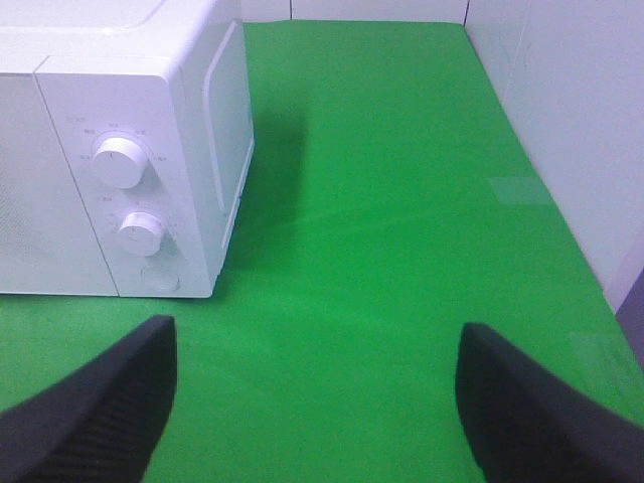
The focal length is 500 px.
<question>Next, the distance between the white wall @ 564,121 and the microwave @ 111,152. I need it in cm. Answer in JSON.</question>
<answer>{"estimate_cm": 52.4}</answer>
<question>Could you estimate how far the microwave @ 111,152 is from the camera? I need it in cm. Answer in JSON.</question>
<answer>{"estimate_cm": 37.2}</answer>
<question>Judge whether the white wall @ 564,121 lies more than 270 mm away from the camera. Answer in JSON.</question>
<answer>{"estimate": true}</answer>
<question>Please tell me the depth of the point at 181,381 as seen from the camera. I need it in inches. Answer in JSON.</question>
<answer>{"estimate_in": 17.6}</answer>
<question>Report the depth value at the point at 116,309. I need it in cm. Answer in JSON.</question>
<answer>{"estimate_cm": 50.5}</answer>
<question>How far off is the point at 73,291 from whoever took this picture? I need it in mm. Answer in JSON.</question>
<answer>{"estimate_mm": 504}</answer>
